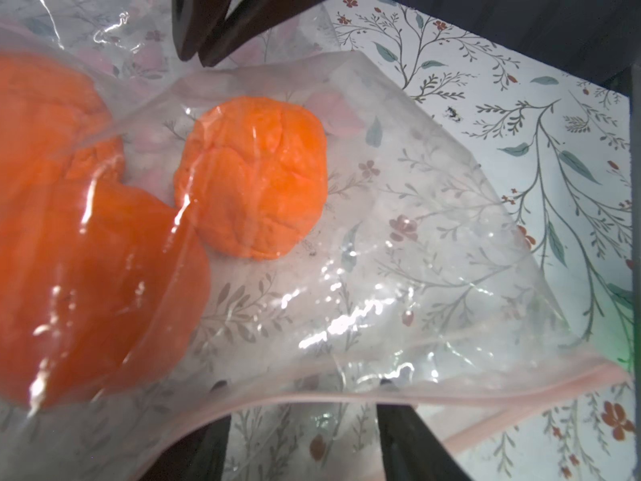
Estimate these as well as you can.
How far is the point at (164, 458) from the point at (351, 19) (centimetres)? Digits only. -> 33.5
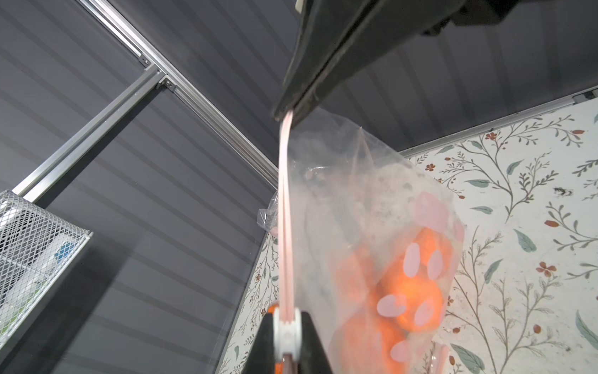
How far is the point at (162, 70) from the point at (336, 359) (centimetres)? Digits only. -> 65.9
